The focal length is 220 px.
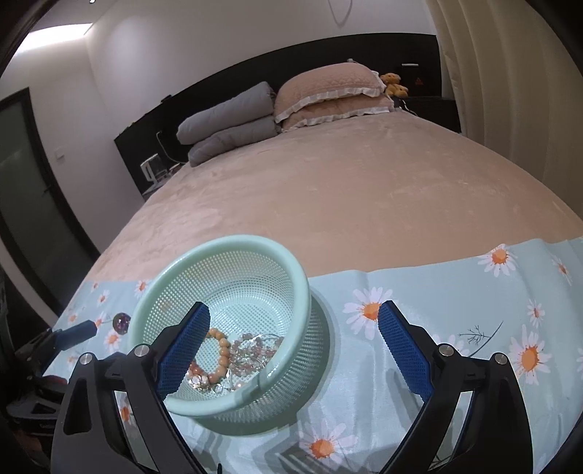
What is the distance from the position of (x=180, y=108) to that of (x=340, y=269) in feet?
6.13

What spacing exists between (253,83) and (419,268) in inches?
64.82

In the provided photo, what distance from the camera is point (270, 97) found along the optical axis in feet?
3.54

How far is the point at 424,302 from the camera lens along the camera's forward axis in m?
0.20

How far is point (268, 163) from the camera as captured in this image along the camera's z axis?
0.74 metres

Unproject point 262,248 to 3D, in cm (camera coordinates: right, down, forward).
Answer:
(-3.2, 0.6, 24.8)

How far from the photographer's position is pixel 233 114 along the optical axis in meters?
1.11

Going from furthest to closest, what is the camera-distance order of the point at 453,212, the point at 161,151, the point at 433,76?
the point at 161,151, the point at 433,76, the point at 453,212

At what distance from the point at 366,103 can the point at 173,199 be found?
1097mm

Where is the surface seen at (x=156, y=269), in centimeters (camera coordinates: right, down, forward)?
(-28.5, 5.8, 41.5)

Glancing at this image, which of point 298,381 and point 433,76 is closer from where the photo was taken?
point 298,381

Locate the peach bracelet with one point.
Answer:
[222, 350]

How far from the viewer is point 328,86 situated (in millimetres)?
1009

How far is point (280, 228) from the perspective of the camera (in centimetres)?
39.3

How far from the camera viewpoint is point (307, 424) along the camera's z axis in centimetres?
15.1

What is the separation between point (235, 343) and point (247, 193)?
42.0 cm

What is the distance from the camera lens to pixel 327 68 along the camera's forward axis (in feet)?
3.38

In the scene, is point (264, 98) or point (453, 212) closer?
point (453, 212)
